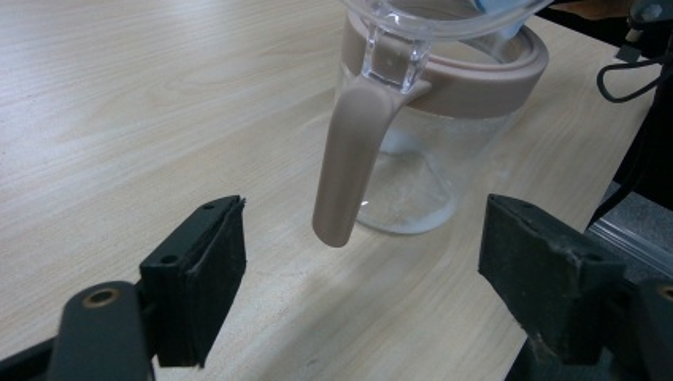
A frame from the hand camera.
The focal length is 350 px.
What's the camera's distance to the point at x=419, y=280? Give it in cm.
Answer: 16.4 cm
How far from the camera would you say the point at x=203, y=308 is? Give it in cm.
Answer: 7.2 cm
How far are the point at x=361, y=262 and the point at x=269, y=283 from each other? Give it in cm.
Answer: 4.5 cm
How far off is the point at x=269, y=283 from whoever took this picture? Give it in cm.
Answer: 15.4 cm
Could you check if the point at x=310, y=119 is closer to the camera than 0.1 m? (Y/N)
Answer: N
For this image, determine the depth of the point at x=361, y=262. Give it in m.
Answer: 0.167 m
